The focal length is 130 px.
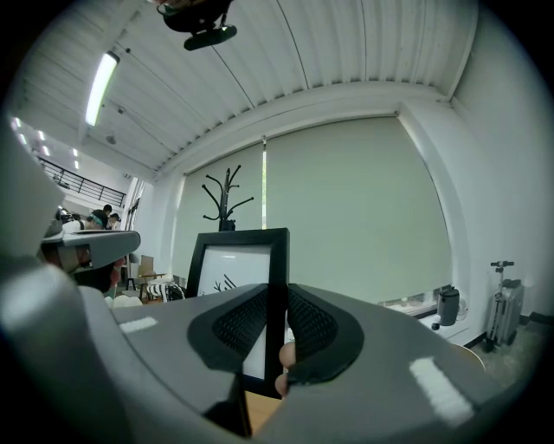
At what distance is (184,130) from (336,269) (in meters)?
2.65

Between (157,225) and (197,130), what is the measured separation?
1.75 meters

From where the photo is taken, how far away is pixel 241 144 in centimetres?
160.1

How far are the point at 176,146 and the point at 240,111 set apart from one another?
136.1 centimetres

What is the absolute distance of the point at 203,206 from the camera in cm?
167.5

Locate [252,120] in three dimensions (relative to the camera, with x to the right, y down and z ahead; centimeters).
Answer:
(-32.1, -124.0, 137.6)

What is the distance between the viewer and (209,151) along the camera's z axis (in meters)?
1.74

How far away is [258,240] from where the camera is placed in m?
0.13

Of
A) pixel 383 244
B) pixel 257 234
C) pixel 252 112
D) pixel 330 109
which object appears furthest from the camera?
pixel 252 112

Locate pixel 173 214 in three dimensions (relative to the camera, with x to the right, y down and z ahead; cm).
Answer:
(-179.2, -9.1, 188.6)

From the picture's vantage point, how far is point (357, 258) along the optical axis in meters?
0.91

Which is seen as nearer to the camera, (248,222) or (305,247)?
(305,247)

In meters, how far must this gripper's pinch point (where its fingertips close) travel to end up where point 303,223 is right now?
1.05

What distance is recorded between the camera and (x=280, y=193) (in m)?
1.28

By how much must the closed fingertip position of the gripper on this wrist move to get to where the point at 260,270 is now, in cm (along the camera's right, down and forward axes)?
(-0.9, -0.6, 1.1)

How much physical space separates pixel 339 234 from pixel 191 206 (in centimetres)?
202.7

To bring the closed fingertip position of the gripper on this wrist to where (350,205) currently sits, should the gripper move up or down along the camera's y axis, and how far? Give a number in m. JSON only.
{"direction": "up", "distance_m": 0.171}

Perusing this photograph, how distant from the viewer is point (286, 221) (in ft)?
3.91

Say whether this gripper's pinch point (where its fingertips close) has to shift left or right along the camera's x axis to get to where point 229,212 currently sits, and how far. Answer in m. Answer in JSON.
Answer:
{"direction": "left", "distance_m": 0.305}

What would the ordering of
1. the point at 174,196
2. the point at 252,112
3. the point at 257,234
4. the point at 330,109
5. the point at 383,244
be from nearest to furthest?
1. the point at 257,234
2. the point at 383,244
3. the point at 330,109
4. the point at 252,112
5. the point at 174,196

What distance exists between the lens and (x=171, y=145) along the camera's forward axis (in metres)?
1.72

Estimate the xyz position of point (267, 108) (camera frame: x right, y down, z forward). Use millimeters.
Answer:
(-133, -1334, 1288)

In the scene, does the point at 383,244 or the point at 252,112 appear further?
the point at 252,112

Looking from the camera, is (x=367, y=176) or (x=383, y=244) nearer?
(x=383, y=244)

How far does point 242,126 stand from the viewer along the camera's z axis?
1445mm

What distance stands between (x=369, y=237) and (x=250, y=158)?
155.2 cm

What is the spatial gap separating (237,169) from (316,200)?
0.71 metres
